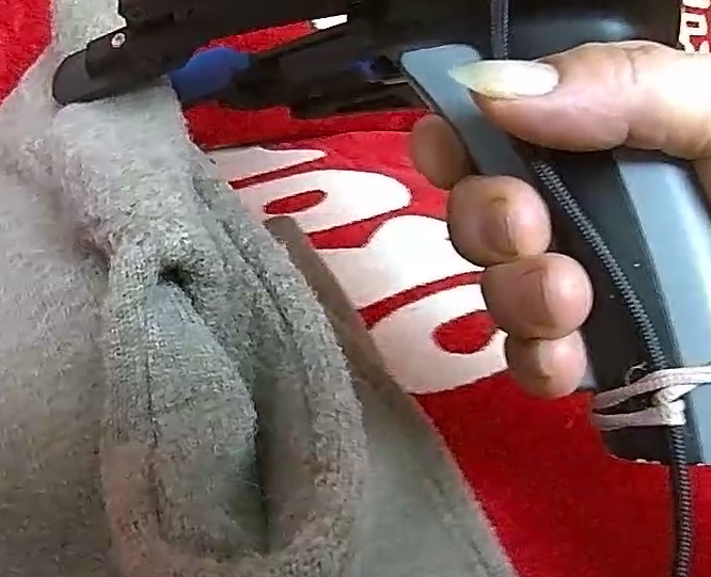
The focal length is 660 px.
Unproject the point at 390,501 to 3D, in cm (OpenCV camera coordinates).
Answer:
(1.3, 7.3, 21.9)

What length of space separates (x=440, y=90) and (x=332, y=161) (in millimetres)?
312

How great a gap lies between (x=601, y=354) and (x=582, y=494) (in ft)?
0.508

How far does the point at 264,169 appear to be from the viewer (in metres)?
0.433

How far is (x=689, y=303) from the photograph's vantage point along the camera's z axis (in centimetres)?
12.2

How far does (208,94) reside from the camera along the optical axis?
214mm

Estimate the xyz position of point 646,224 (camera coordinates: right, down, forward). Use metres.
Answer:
(0.060, -0.015, 0.126)

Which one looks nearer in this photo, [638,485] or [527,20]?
[527,20]

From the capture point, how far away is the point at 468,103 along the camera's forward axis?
0.473 feet

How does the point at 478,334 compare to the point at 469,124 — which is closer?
the point at 469,124

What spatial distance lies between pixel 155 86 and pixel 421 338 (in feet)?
0.580

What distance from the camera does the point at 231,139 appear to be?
44.0 cm

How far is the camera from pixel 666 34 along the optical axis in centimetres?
13.5

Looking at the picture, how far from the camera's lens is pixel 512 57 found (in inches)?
5.38

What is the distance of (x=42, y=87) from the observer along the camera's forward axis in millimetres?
206

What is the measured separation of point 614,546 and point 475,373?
0.102 m

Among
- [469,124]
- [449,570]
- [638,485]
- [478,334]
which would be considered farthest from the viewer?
[478,334]

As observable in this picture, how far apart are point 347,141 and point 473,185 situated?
348mm

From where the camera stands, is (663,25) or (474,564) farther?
(474,564)

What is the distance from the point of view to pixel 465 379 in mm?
300

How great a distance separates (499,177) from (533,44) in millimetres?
31

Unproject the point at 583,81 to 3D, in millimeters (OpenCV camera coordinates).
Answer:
(44, -40, 118)

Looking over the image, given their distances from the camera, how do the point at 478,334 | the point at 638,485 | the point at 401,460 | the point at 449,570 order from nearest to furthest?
the point at 449,570
the point at 401,460
the point at 638,485
the point at 478,334
